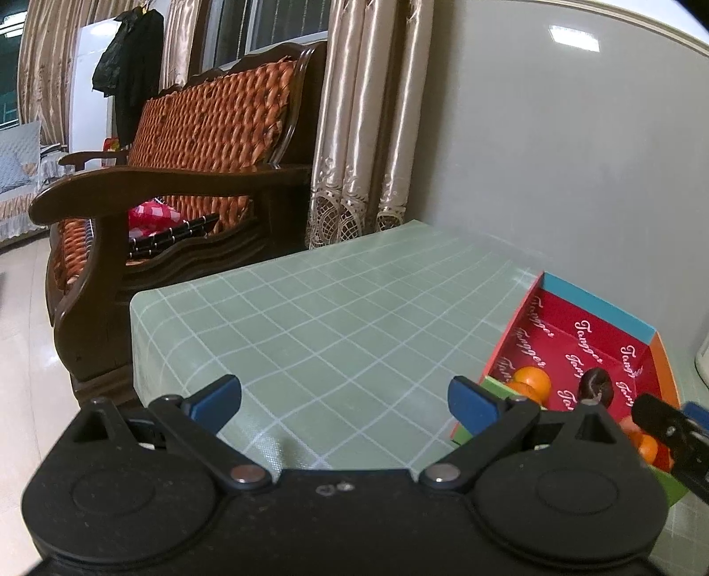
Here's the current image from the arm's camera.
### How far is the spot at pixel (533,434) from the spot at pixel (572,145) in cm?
~57 cm

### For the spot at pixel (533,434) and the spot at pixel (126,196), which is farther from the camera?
The spot at pixel (126,196)

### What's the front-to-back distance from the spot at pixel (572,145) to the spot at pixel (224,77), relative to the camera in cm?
~43 cm

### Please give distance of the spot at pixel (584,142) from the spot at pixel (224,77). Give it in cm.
~103 cm

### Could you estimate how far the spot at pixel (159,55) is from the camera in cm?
~130 cm

